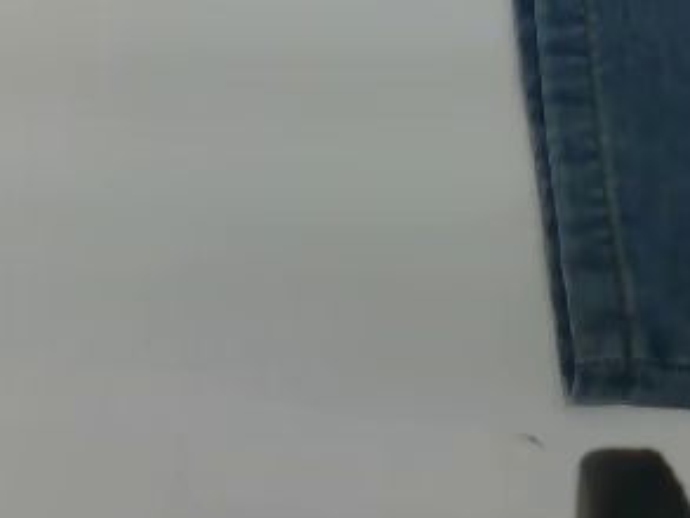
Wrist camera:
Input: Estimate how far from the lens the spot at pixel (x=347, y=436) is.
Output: About 386 mm
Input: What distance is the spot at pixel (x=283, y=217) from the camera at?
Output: About 422 mm
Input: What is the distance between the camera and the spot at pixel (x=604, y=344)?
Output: About 391 mm
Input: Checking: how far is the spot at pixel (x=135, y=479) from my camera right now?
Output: About 385 mm
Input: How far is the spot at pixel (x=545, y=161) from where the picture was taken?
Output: About 421 mm
